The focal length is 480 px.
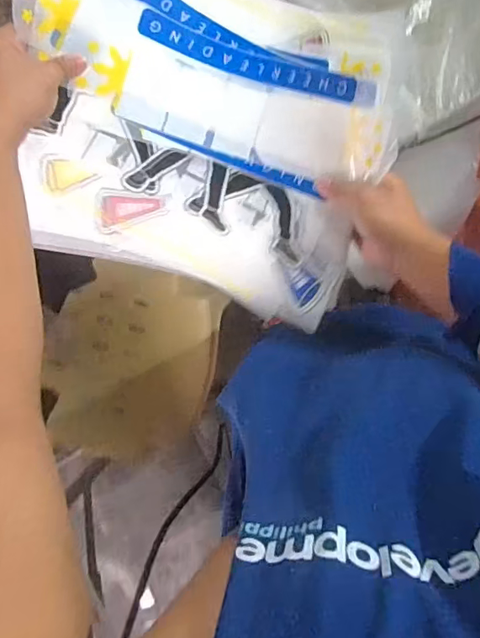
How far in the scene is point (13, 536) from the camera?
0.263 m

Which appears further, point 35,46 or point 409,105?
point 409,105

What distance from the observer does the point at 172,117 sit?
0.510 meters

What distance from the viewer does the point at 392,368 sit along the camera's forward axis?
1.426ft

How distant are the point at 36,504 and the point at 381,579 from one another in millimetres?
176

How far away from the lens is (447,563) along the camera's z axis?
0.785 ft

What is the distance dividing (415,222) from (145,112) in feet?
1.004

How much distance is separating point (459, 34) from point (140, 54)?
400 millimetres

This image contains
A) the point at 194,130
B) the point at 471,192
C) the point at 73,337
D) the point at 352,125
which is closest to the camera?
the point at 352,125

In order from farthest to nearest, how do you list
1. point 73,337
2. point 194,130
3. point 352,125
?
point 73,337 > point 194,130 > point 352,125

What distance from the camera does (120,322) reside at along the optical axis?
1.047 m

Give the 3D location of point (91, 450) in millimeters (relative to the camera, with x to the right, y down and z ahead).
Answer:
(-288, 240, 1054)

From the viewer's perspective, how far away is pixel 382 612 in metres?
0.212

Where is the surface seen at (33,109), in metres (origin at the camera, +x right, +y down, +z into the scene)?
(-0.179, -0.183, 0.403)

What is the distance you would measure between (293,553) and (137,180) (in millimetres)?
419

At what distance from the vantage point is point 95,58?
44.9cm

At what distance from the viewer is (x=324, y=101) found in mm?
462

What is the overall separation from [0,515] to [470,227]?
135.3 cm

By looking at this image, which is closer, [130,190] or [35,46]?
[35,46]

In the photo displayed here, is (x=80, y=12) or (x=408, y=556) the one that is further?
(x=80, y=12)

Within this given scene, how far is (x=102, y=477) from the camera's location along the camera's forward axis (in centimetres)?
157.1

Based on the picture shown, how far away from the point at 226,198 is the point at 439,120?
28.9cm

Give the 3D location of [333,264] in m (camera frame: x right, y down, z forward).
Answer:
(0.099, -0.062, 0.503)
